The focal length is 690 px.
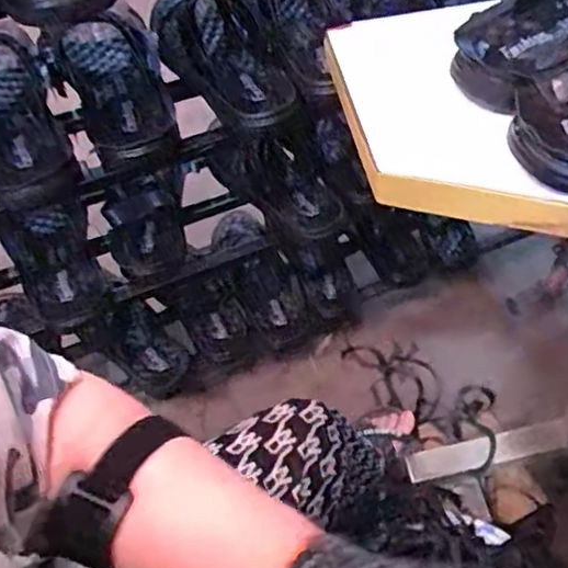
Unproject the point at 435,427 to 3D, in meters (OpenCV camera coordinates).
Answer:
(0.253, 0.237, 1.159)

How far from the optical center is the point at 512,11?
57.1 centimetres

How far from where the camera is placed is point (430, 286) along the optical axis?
117.7cm

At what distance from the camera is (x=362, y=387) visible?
3.772ft

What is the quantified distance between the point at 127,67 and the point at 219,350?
494 millimetres

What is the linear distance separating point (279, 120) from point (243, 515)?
22.57 inches

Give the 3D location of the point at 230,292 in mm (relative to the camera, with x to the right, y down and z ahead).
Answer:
(-83, 12, 1099)

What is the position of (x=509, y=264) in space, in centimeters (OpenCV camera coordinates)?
(41.8, -3.5, 125.8)

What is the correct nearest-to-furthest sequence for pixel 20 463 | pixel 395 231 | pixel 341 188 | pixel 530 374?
pixel 20 463 < pixel 341 188 < pixel 395 231 < pixel 530 374

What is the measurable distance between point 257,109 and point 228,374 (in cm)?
51.3

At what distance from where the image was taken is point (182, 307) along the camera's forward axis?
3.618 ft

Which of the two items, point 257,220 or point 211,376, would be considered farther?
point 211,376

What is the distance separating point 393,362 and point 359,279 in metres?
0.194

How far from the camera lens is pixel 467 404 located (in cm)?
119.6

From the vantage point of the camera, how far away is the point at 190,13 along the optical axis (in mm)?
837

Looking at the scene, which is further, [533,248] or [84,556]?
[533,248]

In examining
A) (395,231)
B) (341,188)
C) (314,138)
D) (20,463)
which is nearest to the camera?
(20,463)

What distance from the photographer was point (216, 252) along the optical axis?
1054mm

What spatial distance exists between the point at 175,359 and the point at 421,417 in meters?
0.417

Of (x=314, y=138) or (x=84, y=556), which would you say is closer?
(x=84, y=556)

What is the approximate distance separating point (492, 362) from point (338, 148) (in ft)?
1.754

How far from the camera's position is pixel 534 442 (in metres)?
1.074

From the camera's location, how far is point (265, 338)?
1153 millimetres
